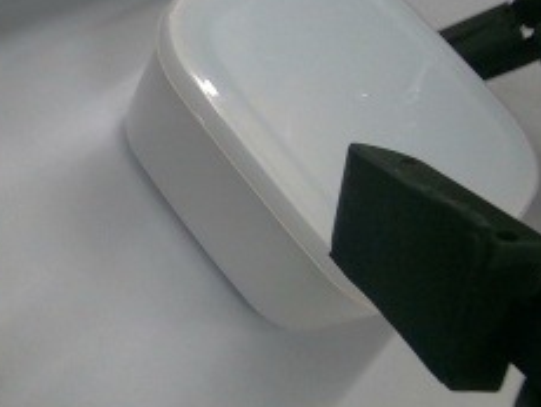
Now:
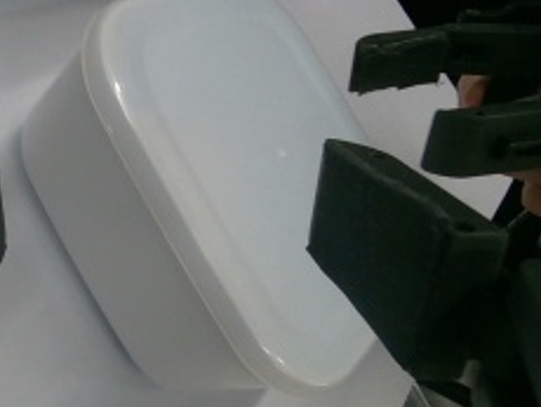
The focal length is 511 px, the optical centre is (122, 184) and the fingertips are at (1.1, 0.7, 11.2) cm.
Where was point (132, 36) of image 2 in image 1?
[200, 18]
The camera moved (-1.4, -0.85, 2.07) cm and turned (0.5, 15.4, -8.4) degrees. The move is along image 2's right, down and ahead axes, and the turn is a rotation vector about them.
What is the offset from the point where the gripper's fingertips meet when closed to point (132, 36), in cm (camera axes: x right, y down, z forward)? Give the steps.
Same point in image 1: (200, 18)
Lens distortion: small
Corrected for the turn = (200, 18) rotated by (-0.5, -15.4, 8.4) degrees = (85, 28)
Shift in x = 85 − 132 = -47 px
Pixels from centre = 85 − 122 = -37 px
Depth = (focal length × move right − pixels from centre × move ahead) / shift = (511 × (-1.4) − (-37) × 2.07) / (-47) = (-715.4 − (-76.59)) / (-47) = -638.81 / (-47) = 13.6 cm
Right of the camera = (x − centre x) × depth / focal length = (132 − 122) × 13.6 / 511 = 0.3 cm
Down from the camera = (y − centre y) × depth / focal length = (36 − 184) × 13.6 / 511 = -3.9 cm
From the fingertips = (right, down, depth) − fingertips = (0.3, -3.9, 13.6) − (1.1, 0.7, 11.2) = (-0.8, -4.6, 2.4) cm
Between the fingers? no
